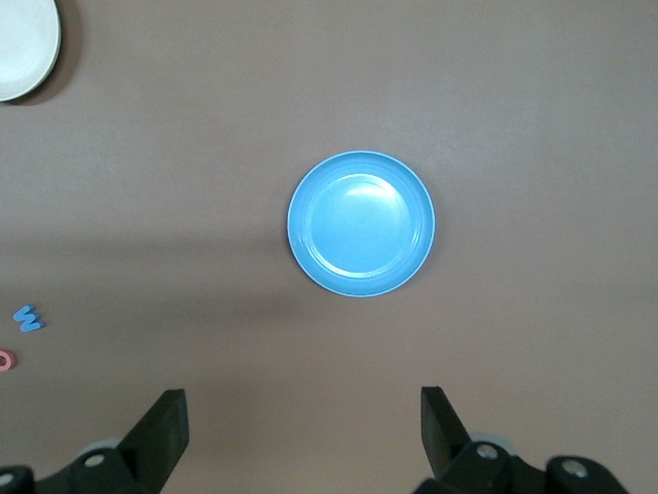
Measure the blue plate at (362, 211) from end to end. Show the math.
Real span ~ 19.6 cm
Opposite edges: (288, 223), (434, 223)
Span in pixels = 434 - 288 = 146 px
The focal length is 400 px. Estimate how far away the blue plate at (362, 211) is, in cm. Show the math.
Depth = focal length * real span / span in pixels = 400 * 19.6 / 146 = 53.7 cm
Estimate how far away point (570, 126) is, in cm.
52.8
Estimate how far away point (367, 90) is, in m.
0.531
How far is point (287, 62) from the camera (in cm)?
53.0
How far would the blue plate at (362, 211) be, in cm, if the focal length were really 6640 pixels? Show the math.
Depth = focal length * real span / span in pixels = 6640 * 19.6 / 146 = 891.4 cm
